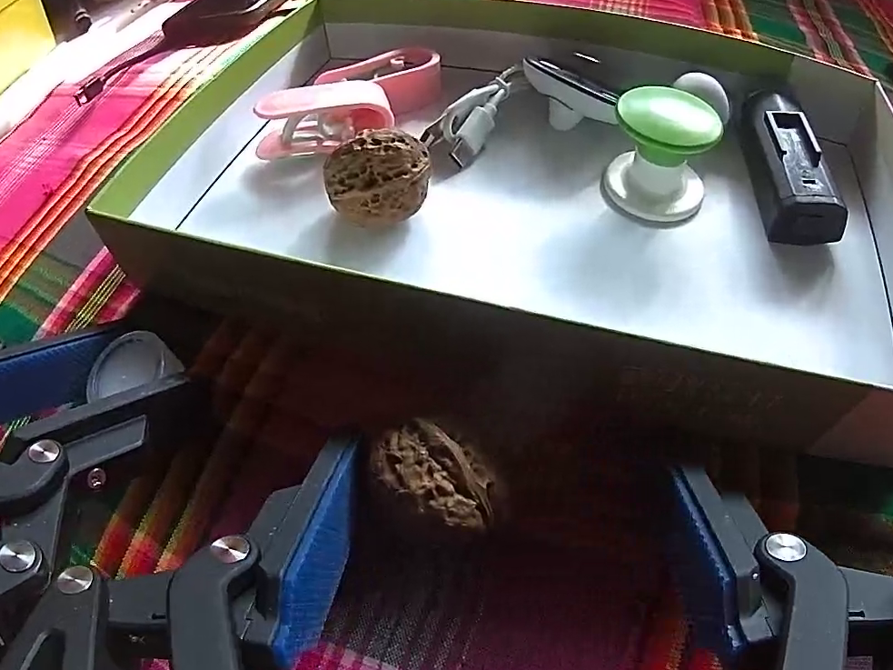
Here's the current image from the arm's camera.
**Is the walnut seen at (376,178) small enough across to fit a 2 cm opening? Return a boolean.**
False

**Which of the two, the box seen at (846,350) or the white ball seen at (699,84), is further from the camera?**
The white ball.

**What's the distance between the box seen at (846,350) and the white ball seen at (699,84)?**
About 10.4 cm.

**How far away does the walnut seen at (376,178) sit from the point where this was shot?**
About 15.1 cm.

